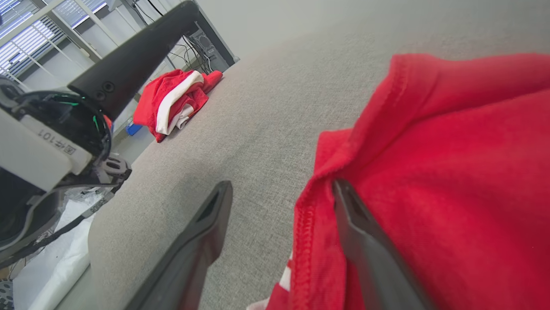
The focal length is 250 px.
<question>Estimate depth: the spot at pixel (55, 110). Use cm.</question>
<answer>That's 11.6 cm.</answer>
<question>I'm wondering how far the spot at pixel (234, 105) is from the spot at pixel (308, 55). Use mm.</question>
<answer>Estimated: 114 mm.</answer>
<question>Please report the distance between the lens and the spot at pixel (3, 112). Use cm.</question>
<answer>Somewhere near 9.5 cm.</answer>
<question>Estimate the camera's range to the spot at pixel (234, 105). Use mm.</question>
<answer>Roughly 330 mm.</answer>
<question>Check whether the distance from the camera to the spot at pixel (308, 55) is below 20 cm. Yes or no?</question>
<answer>no</answer>
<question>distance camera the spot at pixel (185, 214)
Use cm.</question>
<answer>Maybe 22.2 cm.</answer>
